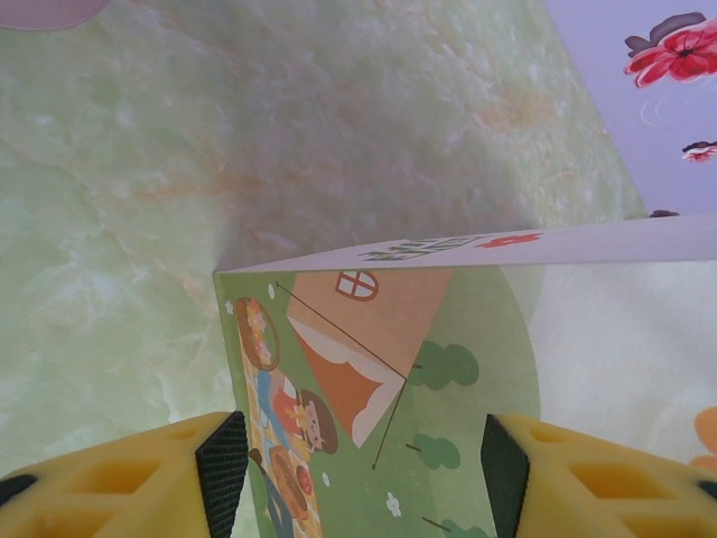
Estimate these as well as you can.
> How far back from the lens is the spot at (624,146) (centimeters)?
Roughly 62.7 cm.
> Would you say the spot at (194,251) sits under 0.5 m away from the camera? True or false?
True.
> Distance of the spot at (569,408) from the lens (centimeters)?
The camera is 10.9 cm from the spot at (569,408).
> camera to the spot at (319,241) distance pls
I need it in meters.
Its depth is about 0.306 m.
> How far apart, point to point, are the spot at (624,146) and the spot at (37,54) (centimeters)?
Roughly 68.4 cm in a straight line.
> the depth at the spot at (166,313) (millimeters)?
Looks like 241 mm.
